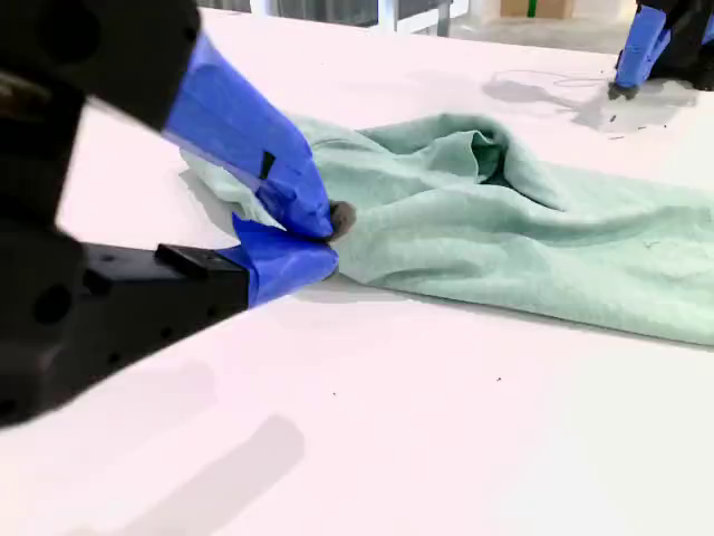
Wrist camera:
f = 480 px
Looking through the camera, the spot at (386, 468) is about 0.11 meters away.
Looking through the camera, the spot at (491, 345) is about 0.14 meters away.
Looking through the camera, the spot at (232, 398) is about 0.13 meters away.
